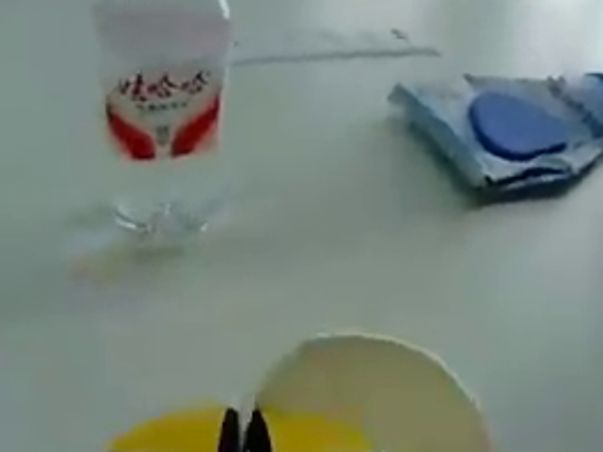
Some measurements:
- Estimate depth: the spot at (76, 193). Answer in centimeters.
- 27.4 centimeters
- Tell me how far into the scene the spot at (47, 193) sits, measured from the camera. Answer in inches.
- 10.7 inches
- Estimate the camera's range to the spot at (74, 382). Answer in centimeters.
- 20.1 centimeters
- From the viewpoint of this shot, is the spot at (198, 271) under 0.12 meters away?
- no
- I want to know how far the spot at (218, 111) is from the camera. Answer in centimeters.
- 21.1 centimeters
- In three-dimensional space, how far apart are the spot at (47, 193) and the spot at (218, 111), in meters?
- 0.138 meters
